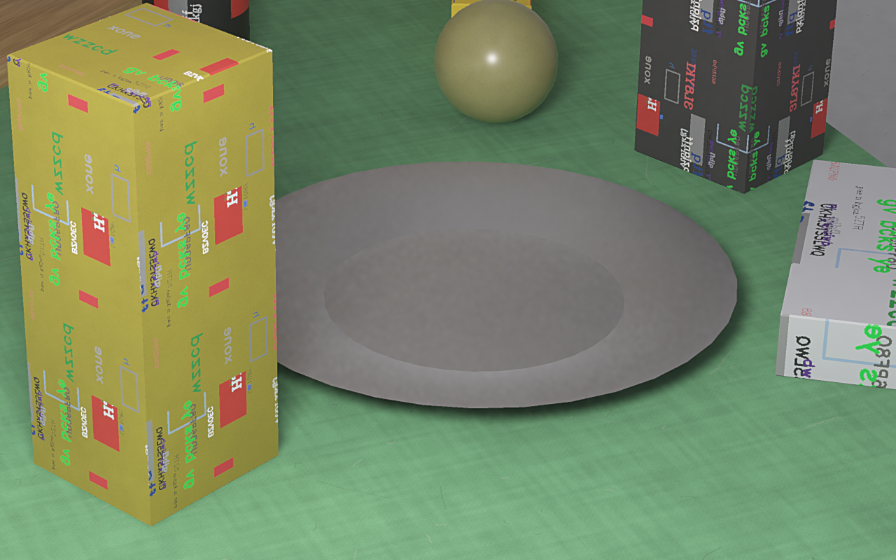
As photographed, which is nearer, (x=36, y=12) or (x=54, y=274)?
(x=54, y=274)

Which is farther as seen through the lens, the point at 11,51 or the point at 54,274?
the point at 11,51

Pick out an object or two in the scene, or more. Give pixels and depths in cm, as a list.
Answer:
- box (148, 256): 100.8 cm

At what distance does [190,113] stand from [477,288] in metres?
0.274

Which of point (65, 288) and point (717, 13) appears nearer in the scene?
point (65, 288)

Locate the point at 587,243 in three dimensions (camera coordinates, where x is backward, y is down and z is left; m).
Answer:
(-1.280, -0.018, -0.068)

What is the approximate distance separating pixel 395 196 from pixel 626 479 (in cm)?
26.3

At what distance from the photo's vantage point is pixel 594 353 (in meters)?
1.182

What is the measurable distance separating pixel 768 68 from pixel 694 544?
34.4 cm

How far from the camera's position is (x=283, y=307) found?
3.959 ft

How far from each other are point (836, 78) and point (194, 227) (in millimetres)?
2302

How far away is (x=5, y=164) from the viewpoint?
136.0cm

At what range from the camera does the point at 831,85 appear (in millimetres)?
3222

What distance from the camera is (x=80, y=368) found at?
105.6 cm

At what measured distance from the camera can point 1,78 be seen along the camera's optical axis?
144.4 cm

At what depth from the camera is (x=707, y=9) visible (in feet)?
4.328

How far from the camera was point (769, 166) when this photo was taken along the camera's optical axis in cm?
135.3

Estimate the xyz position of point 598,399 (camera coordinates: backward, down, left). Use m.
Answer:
(-1.159, 0.053, -0.067)
